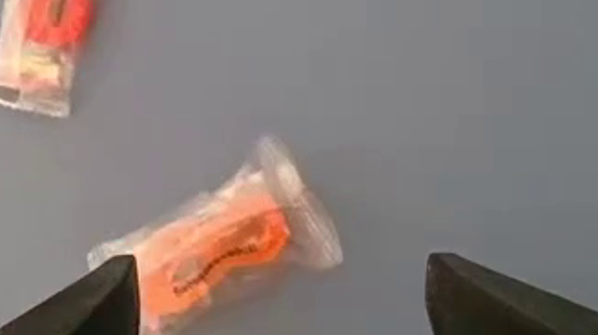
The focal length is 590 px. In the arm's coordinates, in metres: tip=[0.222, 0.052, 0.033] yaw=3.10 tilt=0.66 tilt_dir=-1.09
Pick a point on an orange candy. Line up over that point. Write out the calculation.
Orange candy: at (212, 248)
Spot straight below the gripper: (328, 295)
Offset right in the picture: about -0.027 m
Offset up in the picture: about 0.012 m
Picture right, in the arm's axes = (cos(yaw), sin(yaw)) = (cos(3.10), sin(3.10)) = (-0.999, 0.042)
Picture up, in the arm's axes = (-sin(yaw), cos(yaw)) = (-0.042, -0.999)
Move = offset right * picture right + offset up * picture up = -0.027 * (-0.999, 0.042) + 0.012 * (-0.042, -0.999) = (0.026, -0.013) m
Target = tip + move = (0.222, 0.052) + (0.026, -0.013) = (0.248, 0.039) m
Length of the move = sqrt(0.026^2 + (-0.013)^2) = 0.029 m
Lined up before the move (within 0.02 m)? 0.029 >= 0.02, so no
